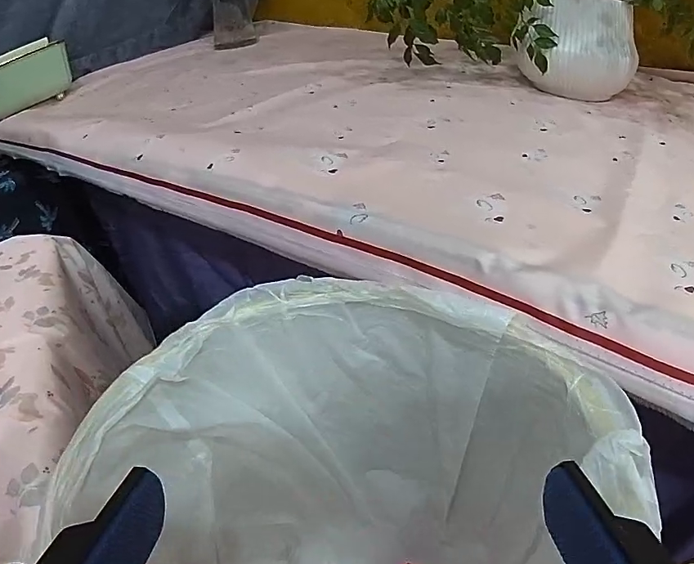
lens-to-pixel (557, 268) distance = 0.25 m.
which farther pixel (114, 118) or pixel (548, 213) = Pixel (114, 118).
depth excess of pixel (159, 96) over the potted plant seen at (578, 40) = 0.19 m.
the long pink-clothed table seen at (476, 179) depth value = 0.34 m.
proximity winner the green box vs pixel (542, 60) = Pixel (542, 60).
